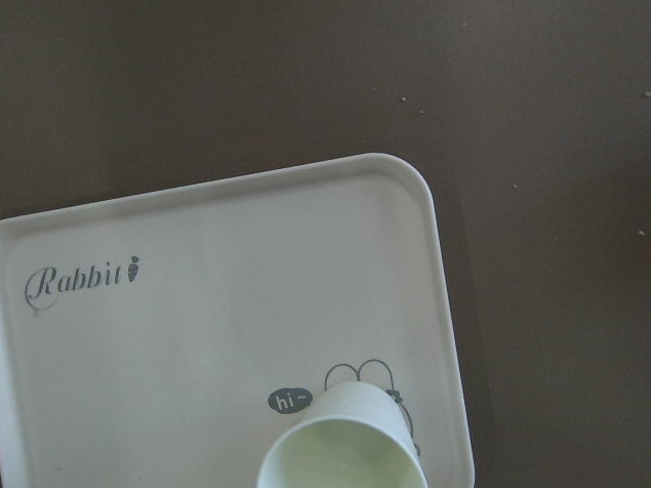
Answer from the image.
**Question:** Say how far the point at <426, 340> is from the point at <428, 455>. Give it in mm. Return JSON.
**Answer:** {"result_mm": 69}

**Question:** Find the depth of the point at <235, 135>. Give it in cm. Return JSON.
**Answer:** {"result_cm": 30.0}

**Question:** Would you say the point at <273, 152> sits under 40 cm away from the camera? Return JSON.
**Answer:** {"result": true}

